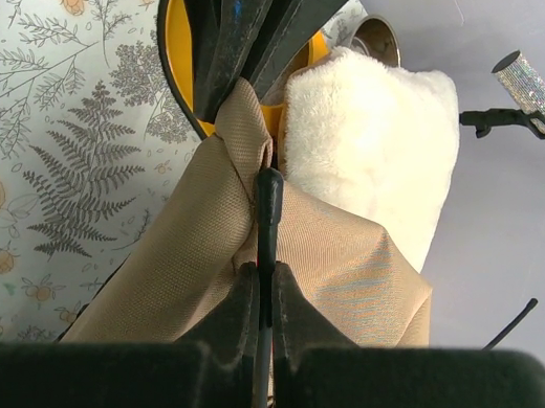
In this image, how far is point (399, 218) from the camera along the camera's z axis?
0.556 m

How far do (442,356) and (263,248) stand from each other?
0.096 meters

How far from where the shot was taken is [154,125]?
1.329 feet

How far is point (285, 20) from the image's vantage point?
110 millimetres

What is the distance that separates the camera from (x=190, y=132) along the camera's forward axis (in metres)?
0.434

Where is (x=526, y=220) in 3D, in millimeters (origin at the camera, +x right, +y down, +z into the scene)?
(396, 25, 635)

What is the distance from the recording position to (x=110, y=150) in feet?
1.239

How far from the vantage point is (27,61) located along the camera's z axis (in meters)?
0.323

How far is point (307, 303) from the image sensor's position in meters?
0.102

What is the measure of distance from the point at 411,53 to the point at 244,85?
0.656 m

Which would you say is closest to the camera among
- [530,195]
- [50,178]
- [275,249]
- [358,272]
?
[275,249]

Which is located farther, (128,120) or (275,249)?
(128,120)

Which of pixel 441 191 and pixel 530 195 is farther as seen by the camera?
pixel 530 195

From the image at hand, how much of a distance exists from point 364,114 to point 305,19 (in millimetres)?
304

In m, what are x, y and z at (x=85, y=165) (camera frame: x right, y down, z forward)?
(-0.165, -0.034, 0.364)

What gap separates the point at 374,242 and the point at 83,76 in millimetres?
290

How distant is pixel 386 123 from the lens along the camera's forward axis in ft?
1.392

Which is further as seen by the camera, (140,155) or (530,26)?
(530,26)

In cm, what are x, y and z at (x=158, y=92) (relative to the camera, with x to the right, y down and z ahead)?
(-11.0, -10.8, 40.3)

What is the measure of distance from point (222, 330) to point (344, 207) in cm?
34.0

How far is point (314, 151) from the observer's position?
1.303ft

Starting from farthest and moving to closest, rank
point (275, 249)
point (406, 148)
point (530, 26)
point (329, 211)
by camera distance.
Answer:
point (530, 26), point (406, 148), point (329, 211), point (275, 249)

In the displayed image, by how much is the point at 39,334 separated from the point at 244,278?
1.045ft
